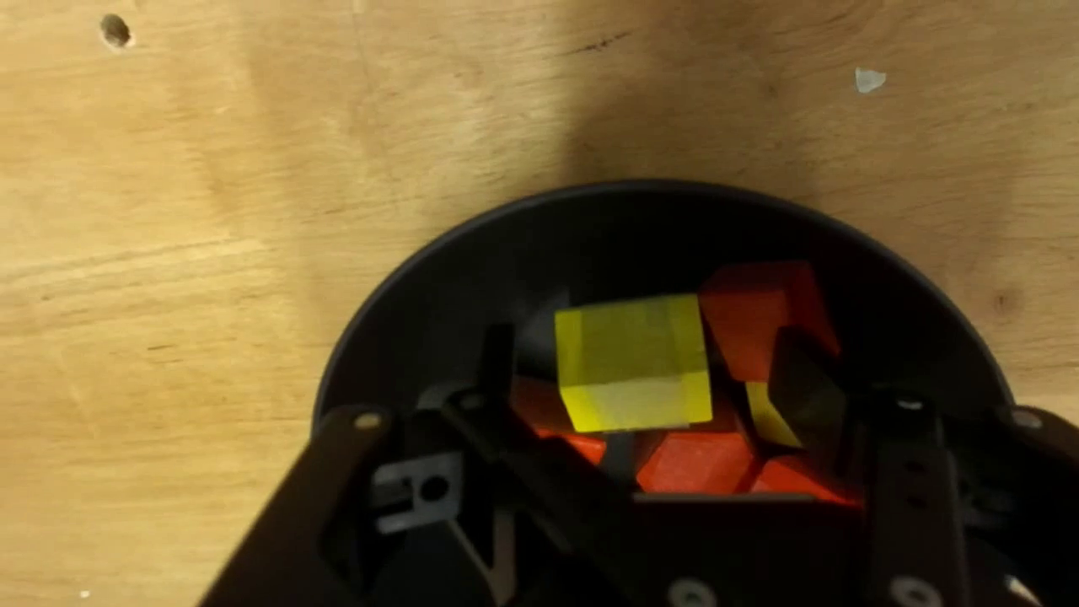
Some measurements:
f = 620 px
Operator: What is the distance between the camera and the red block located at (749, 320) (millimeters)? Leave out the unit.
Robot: 157
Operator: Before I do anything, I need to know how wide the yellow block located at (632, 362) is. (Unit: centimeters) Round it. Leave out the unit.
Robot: 4
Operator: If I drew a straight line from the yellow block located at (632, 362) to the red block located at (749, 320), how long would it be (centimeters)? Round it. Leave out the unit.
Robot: 3
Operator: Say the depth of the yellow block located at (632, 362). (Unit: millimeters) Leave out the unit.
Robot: 153
